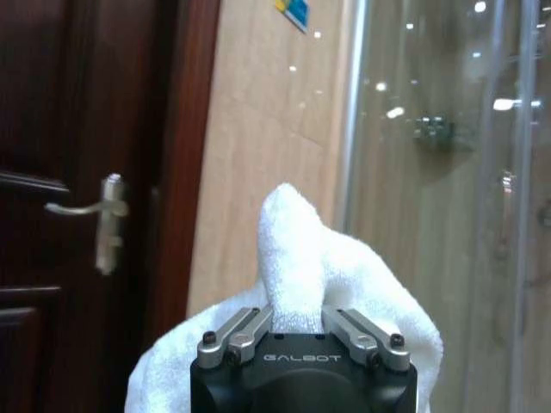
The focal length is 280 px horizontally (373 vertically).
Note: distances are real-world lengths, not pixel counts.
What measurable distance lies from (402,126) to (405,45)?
18.3 cm

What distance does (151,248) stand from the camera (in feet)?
1.681

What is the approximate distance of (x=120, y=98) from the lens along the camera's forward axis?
54.1 cm

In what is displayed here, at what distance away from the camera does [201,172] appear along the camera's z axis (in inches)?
21.37

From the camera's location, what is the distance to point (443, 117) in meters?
0.721

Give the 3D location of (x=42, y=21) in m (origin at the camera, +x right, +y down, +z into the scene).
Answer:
(-0.398, -0.234, 0.463)

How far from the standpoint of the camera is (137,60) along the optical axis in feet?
1.820

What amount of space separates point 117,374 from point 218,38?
55.0 cm

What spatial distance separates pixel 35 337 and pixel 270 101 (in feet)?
1.887

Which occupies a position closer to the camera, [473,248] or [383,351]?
[383,351]

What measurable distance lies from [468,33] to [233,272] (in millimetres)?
729

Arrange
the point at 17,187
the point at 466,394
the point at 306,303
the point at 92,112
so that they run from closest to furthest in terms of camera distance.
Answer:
the point at 306,303, the point at 17,187, the point at 92,112, the point at 466,394

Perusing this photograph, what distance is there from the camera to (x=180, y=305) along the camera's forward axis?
525 millimetres

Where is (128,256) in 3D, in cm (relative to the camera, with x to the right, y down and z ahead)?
(-30.1, 7.1, 54.7)

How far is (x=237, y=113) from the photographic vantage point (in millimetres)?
617

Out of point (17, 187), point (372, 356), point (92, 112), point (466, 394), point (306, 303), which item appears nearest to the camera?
point (372, 356)

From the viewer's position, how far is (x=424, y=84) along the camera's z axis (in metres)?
0.764

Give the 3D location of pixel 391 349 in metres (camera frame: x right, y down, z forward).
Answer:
(0.047, 0.045, 0.117)

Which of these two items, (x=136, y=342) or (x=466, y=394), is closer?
(x=136, y=342)

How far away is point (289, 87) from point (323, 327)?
63.2 cm

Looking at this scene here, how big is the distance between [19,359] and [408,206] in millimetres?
856

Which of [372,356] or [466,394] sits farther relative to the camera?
[466,394]

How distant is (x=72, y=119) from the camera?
1.618 feet
